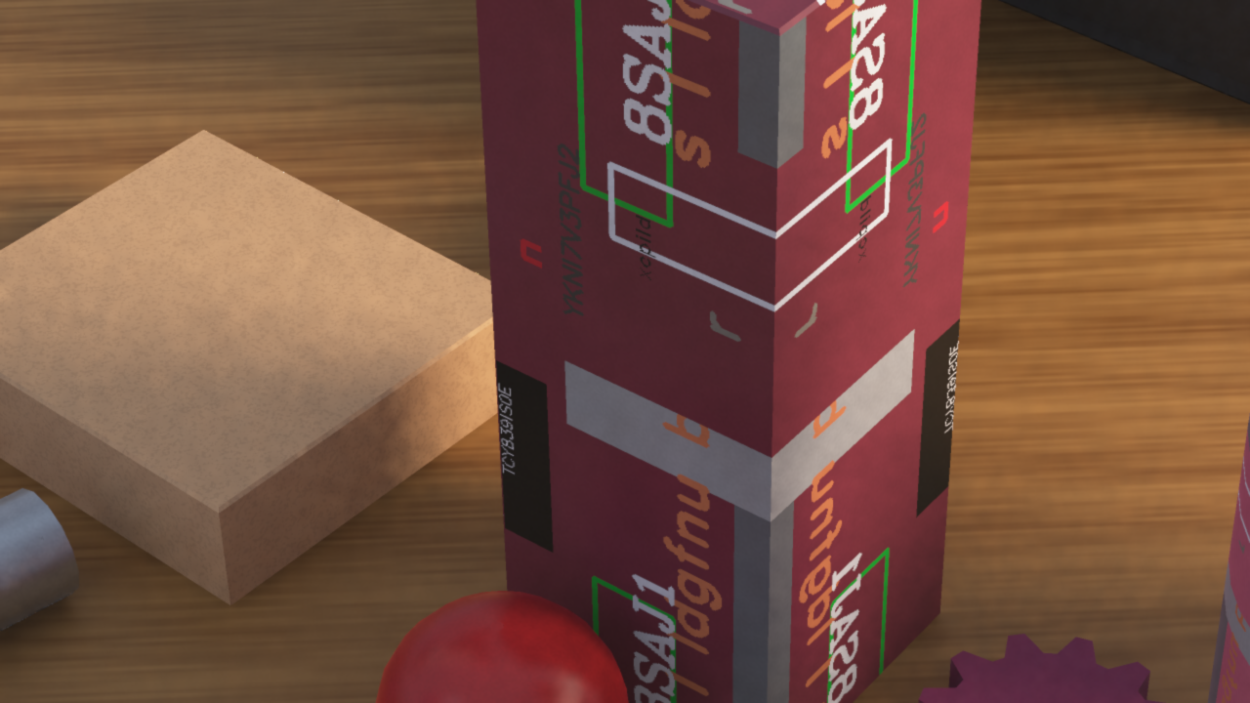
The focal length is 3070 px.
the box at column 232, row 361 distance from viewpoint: 29 inches.
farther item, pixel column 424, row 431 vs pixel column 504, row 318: Pixel column 424, row 431.
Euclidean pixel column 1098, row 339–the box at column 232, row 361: 9 inches.
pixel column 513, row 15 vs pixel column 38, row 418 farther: Pixel column 38, row 418.
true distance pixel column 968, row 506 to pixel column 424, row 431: 5 inches.
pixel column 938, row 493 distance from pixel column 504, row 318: 4 inches.
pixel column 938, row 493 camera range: 26 inches.
